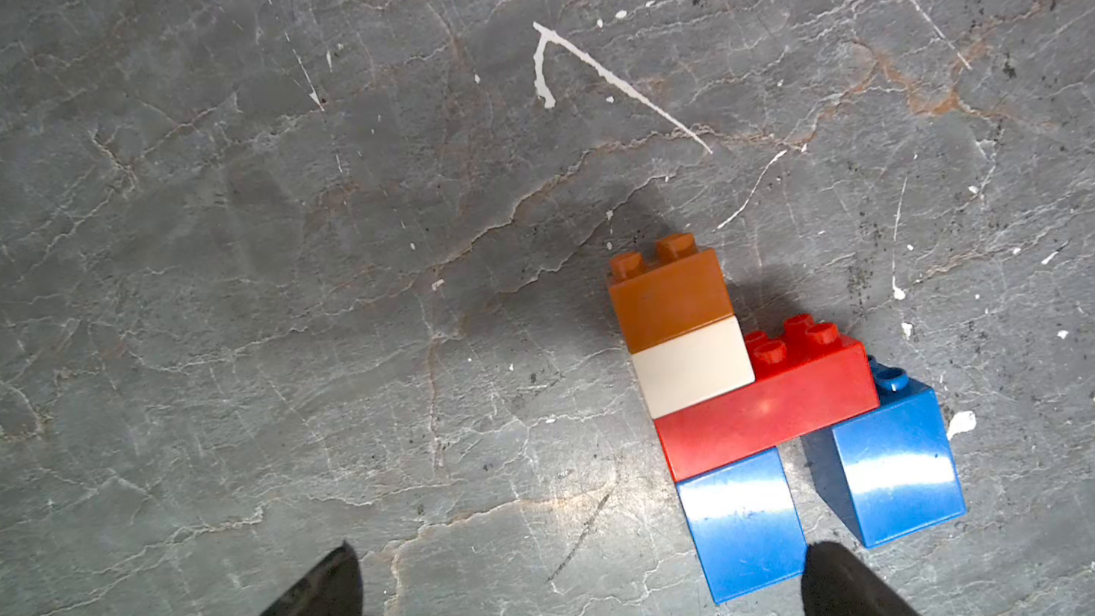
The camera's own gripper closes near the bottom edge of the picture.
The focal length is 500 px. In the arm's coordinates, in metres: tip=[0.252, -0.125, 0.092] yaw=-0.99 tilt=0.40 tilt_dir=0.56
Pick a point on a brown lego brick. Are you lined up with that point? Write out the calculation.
Brown lego brick: at (667, 297)
Where the gripper would land: (587, 438)
Gap right in the picture ~ 0.022 m
Gap up in the picture ~ 0.049 m
Picture right, in the arm's axes = (cos(yaw), sin(yaw)) = (cos(-0.99), sin(-0.99)) = (0.549, -0.836)
Picture up, in the arm's axes = (-sin(yaw), cos(yaw)) = (0.836, 0.549)
Move = gap right * picture right + gap up * picture up = 0.022 * (0.549, -0.836) + 0.049 * (0.836, 0.549) = (0.053, 0.009) m
Goal = tip + move = (0.252, -0.125) + (0.053, 0.009) = (0.305, -0.116) m
Distance to move = sqrt(0.053**2 + 0.009**2) = 0.054 m
Lined up (within 0.02 m)? 0.054 >= 0.02, so no
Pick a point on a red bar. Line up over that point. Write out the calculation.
Red bar: at (811, 387)
Where the gripper would land: (587, 438)
Gap right in the picture ~ 0.063 m
Gap up in the picture ~ 0.025 m
Picture right, in the arm's axes = (cos(yaw), sin(yaw)) = (cos(-0.99), sin(-0.99)) = (0.549, -0.836)
Picture up, in the arm's axes = (-sin(yaw), cos(yaw)) = (0.836, 0.549)
Move = gap right * picture right + gap up * picture up = 0.063 * (0.549, -0.836) + 0.025 * (0.836, 0.549) = (0.055, -0.039) m
Goal = tip + move = (0.252, -0.125) + (0.055, -0.039) = (0.307, -0.164) m
Distance to move = sqrt(0.055**2 + (-0.039)**2) = 0.067 m
Already lined up (within 0.02 m)? 0.067 >= 0.02, so no
